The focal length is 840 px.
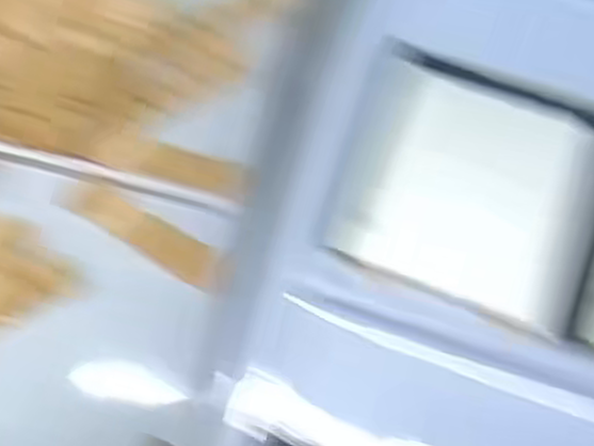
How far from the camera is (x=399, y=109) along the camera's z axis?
0.364 meters

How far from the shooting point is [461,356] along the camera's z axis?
34.3 cm

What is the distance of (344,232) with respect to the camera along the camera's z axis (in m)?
0.358

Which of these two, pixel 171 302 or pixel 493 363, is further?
pixel 171 302

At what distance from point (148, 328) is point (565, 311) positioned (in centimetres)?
16.7

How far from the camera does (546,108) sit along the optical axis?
0.361 metres

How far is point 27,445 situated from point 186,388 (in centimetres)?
7.6

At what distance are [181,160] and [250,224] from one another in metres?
0.051

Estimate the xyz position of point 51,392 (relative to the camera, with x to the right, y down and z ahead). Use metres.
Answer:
(-0.111, 0.077, 0.368)

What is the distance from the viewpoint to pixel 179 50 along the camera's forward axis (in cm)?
43.3

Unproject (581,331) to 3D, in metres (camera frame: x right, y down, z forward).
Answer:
(0.096, 0.039, 0.334)

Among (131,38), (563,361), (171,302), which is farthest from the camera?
(131,38)

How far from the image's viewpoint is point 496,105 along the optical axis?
362mm

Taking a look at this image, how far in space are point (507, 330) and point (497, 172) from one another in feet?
0.200

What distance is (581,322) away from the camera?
0.335 m

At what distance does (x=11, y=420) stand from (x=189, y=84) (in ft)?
0.616

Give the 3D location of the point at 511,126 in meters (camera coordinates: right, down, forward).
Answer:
(0.078, -0.037, 0.359)

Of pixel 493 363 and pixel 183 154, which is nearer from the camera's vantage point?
pixel 493 363

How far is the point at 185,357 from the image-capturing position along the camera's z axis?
37.6 centimetres

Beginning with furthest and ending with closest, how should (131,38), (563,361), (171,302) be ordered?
(131,38), (171,302), (563,361)

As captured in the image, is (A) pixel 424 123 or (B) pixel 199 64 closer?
(A) pixel 424 123

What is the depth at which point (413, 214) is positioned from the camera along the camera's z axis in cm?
35.6
